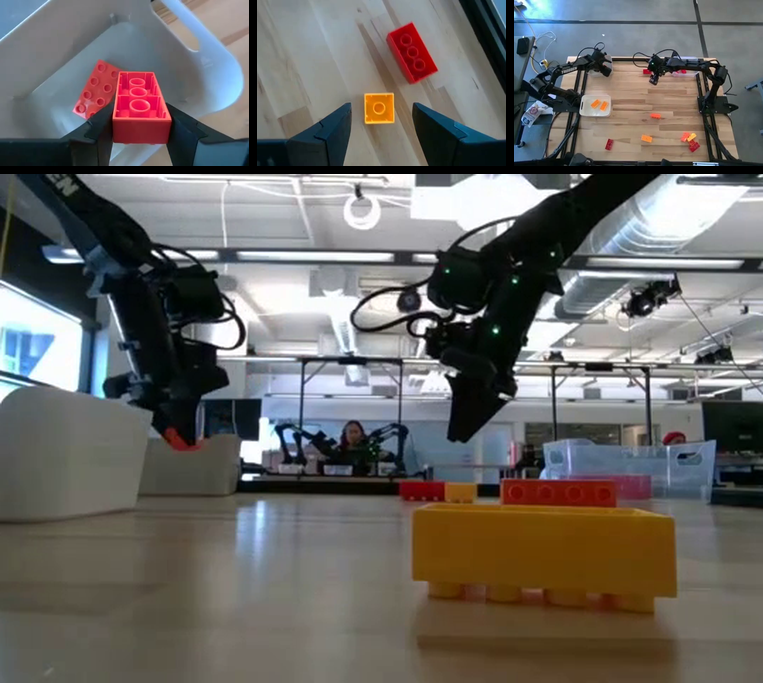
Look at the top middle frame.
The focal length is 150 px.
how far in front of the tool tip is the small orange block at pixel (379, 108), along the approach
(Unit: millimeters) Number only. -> 48
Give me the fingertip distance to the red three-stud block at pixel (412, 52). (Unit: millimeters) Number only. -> 91
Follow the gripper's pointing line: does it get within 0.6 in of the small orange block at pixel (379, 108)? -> no
